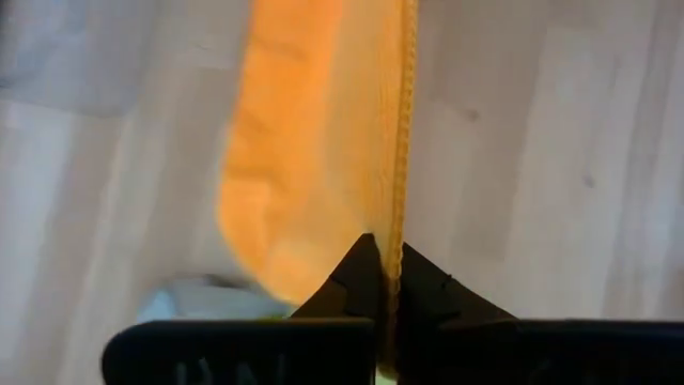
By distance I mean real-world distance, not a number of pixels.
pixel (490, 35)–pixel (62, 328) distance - 477 millimeters
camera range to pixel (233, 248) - 313 millimeters
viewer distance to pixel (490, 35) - 320 millimeters
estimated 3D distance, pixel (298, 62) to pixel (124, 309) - 276 millimeters
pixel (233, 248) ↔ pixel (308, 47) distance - 195 millimeters
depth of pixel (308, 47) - 314 millimeters
